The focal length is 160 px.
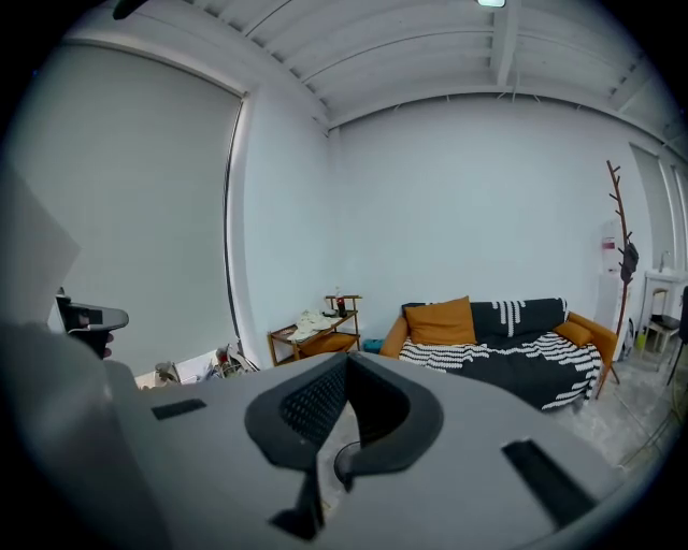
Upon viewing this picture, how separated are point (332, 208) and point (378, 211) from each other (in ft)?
1.58

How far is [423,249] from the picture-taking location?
1345mm

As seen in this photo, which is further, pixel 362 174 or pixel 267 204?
pixel 362 174

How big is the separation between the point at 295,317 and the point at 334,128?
6.896 ft

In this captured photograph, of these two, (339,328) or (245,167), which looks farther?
(339,328)

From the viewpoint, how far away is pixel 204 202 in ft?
2.42

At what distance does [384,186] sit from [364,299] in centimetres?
112.8

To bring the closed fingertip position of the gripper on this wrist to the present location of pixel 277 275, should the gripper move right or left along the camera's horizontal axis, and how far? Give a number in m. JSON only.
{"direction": "left", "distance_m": 0.446}

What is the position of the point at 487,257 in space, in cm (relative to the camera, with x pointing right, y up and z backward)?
(116.6, 13.7, -111.5)

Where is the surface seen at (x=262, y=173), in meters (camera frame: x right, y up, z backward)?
(-0.554, 0.649, -0.882)

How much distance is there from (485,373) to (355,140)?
233.5 centimetres

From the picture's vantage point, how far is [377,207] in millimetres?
1485

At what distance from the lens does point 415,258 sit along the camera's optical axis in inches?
54.31

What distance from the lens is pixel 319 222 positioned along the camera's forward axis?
1420 millimetres

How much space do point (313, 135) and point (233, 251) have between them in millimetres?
1407

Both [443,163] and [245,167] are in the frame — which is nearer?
[245,167]

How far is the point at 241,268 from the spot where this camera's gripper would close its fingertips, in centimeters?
95.3

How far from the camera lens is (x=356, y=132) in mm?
1493

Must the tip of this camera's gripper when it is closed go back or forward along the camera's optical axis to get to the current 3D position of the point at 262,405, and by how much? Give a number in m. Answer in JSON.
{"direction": "back", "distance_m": 0.058}

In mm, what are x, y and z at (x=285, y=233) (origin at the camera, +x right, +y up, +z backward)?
(-435, 276, -1062)

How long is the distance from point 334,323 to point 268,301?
1.447 ft

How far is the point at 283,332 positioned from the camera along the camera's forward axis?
92.5 centimetres

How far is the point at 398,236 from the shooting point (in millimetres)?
1430

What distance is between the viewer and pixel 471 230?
45.50 inches

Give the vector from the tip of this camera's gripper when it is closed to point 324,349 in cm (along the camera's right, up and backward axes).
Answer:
(-16.0, -47.2, -94.3)
